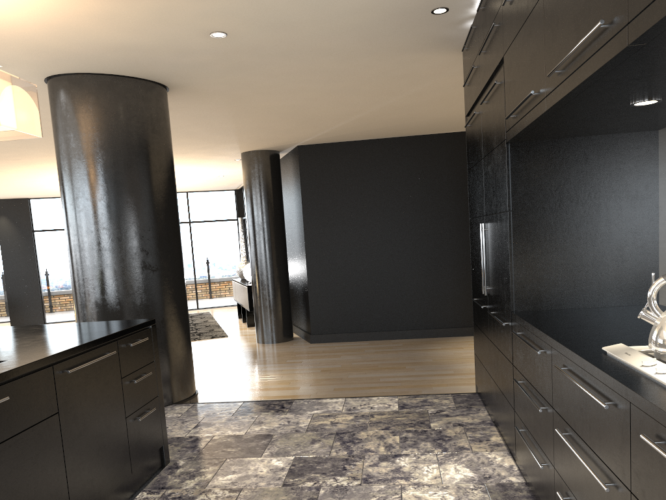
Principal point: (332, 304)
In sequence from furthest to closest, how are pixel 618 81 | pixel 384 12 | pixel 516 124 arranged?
pixel 384 12
pixel 516 124
pixel 618 81

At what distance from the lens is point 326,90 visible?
198 inches

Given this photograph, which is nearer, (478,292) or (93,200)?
(478,292)

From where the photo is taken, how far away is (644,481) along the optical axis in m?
1.37

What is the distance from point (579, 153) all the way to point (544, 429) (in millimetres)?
1320

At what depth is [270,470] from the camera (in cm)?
313

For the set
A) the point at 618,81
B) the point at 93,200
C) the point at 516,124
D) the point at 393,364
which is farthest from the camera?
the point at 393,364

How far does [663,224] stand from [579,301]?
0.51m

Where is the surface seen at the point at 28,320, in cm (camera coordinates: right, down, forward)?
(-662, 34, 1247)

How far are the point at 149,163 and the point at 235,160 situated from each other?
4.59m

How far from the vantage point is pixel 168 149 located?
456cm

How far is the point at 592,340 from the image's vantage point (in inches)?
80.3

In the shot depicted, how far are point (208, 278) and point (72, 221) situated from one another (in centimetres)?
935

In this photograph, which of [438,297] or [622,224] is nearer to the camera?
[622,224]

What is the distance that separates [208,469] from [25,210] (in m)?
11.2

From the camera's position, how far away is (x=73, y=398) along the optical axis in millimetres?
2404

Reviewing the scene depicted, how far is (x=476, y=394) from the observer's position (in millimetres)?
4295

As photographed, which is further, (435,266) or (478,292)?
(435,266)

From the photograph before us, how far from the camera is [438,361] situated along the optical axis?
6.46 metres

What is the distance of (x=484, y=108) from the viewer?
3.29m

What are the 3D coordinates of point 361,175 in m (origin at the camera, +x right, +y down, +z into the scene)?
(0.39, -1.75, 7.76)

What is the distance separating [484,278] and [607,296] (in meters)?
0.82

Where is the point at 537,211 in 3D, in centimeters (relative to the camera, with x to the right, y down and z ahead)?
(99, -45, 277)
